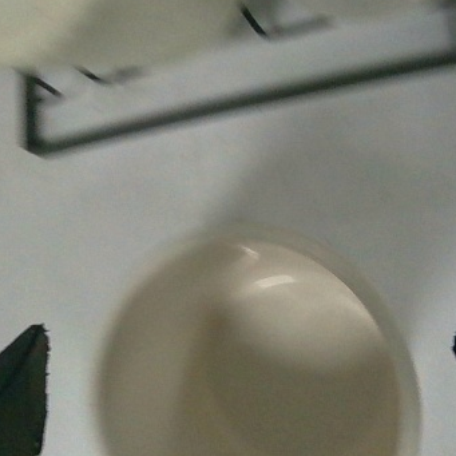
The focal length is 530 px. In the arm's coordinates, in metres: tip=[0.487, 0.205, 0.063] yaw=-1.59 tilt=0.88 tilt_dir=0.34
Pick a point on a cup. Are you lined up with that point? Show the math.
Cup: pixel (258, 401)
Going straight down, the gripper lands at: (326, 345)
Error right in the picture: about -0.028 m
Error up in the picture: about -0.022 m
Picture right, in the arm's axes = (cos(yaw), sin(yaw)) = (cos(-1.59), sin(-1.59)) = (-0.019, -1.000)
Picture up, in the arm's axes = (-sin(yaw), cos(yaw)) = (1.000, -0.019)
Move = error right * picture right + error up * picture up = -0.028 * (-0.019, -1.000) + (-0.022) * (1.000, -0.019) = (-0.021, 0.028) m
Target = tip + move = (0.487, 0.205) + (-0.021, 0.028) = (0.466, 0.233) m
Distance to move = sqrt((-0.021)^2 + 0.028^2) = 0.035 m
Lined up (within 0.02 m)? 0.035 >= 0.02, so no
